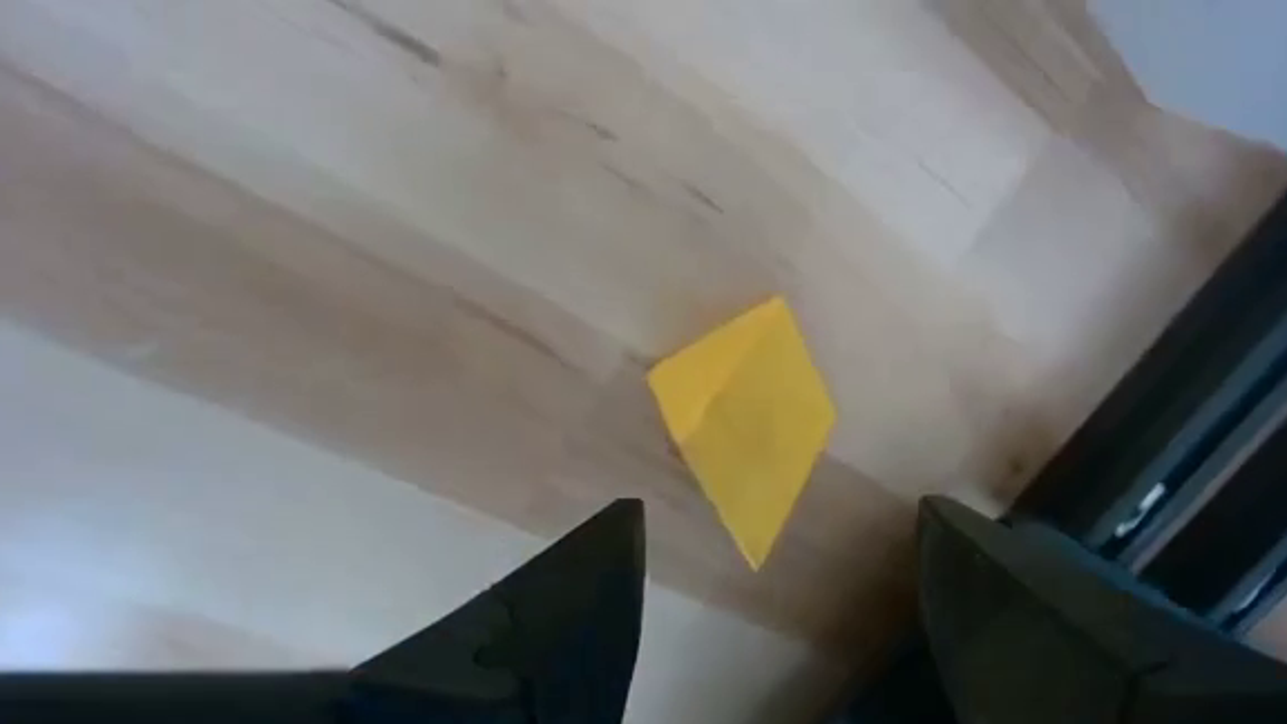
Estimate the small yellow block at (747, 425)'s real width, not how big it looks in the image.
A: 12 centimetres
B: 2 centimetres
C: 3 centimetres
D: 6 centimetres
C

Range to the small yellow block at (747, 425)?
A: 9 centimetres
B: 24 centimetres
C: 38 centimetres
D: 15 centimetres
D

